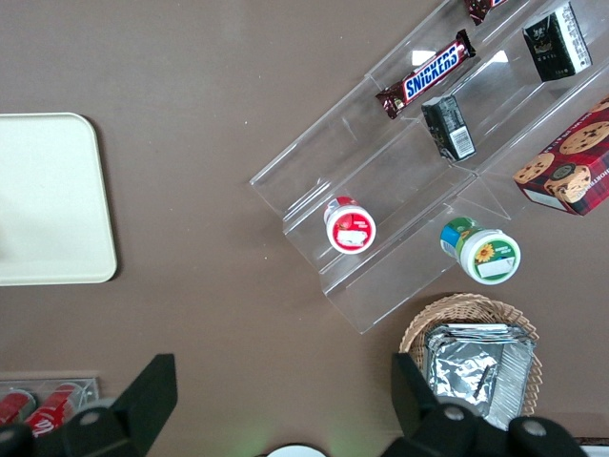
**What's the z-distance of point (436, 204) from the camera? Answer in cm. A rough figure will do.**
Maybe 53 centimeters.

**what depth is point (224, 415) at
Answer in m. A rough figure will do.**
I'd say 0.67 meters.

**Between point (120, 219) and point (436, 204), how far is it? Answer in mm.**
My estimate is 465 millimeters.

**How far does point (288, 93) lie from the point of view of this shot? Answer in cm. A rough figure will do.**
I'd say 53 centimeters.

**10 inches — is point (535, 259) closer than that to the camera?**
no

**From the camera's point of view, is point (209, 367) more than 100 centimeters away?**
no

